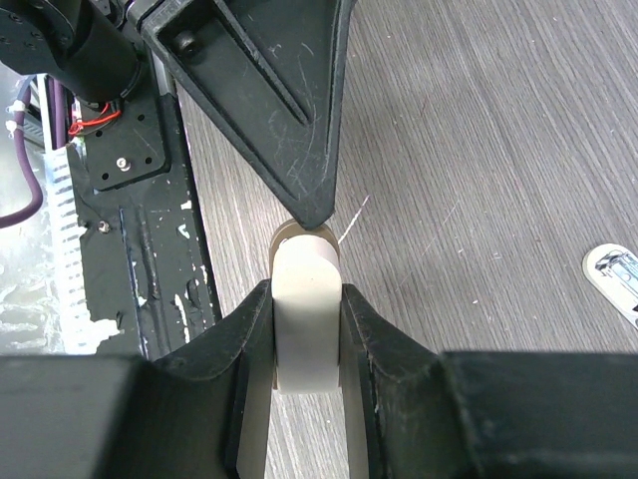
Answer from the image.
The 3D distance between pixel (271, 147) and pixel (518, 409) comes to 11.6 centimeters.
The distance from the camera to pixel (34, 119) is 35.5 centimeters.
The distance separating pixel (276, 117) and pixel (299, 380) is roughly 8.7 centimeters.
Relative to the camera, pixel (518, 409) sits at a depth of 3.1 centimeters.
